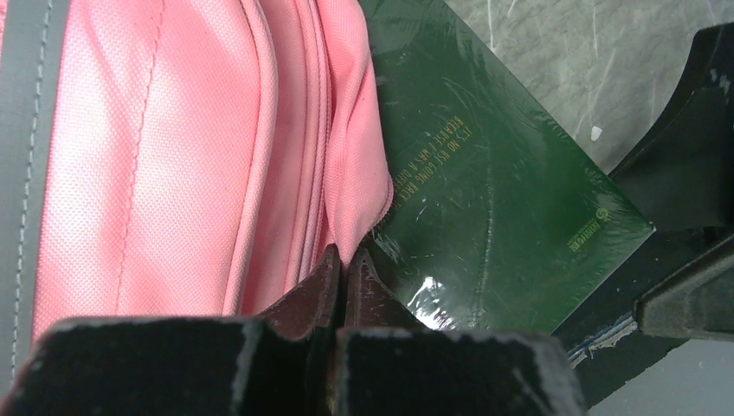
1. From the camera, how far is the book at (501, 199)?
about 18.9 centimetres
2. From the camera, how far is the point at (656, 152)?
about 18.7 centimetres
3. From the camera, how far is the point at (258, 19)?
about 14.8 centimetres
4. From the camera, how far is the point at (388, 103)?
about 19.7 centimetres
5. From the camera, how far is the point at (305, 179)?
about 16.0 centimetres
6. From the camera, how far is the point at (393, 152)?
about 19.8 centimetres
